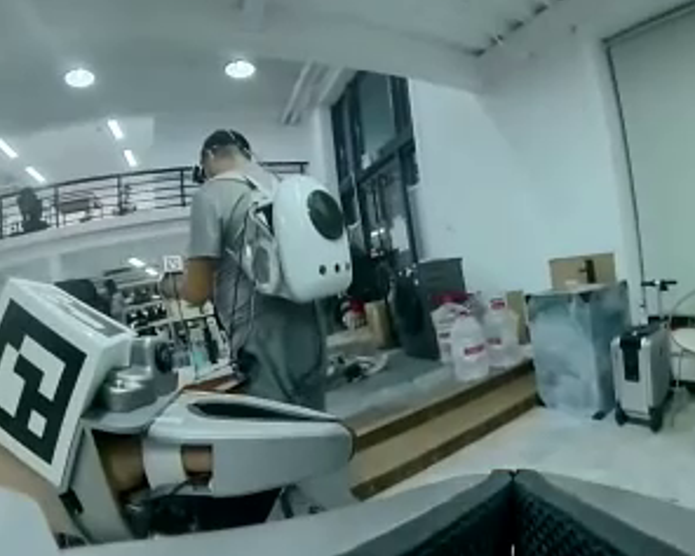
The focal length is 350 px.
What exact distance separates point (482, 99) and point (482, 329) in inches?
84.82

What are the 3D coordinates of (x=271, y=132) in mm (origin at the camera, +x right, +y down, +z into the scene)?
(-1849, -3213, 8331)

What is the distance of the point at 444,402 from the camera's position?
2277 millimetres

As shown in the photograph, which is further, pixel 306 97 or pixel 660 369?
pixel 306 97

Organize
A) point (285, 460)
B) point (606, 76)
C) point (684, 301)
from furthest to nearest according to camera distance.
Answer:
point (606, 76)
point (684, 301)
point (285, 460)

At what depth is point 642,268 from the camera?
1875 millimetres

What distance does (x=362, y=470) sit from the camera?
182.8 centimetres

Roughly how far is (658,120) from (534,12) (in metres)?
1.358

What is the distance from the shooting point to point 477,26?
2.482m

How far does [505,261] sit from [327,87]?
570.0cm

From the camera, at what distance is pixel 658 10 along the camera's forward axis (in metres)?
1.443

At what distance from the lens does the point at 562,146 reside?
223.0 centimetres

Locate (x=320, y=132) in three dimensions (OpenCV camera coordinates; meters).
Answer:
(-0.706, -3.068, 7.787)

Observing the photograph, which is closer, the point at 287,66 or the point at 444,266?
the point at 444,266

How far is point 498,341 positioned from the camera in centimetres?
263.0

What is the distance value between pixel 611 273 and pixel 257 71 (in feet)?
23.396

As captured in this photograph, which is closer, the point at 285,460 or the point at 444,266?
the point at 285,460

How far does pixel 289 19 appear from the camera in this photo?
2.349 meters

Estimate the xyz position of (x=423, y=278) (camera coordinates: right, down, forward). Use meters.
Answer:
(0.645, -0.003, 3.079)

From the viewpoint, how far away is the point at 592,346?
1641 millimetres

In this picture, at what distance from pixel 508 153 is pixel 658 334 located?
203.6cm

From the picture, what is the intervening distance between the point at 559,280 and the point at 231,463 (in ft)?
8.779

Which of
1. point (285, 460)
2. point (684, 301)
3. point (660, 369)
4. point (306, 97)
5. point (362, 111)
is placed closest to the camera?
point (285, 460)
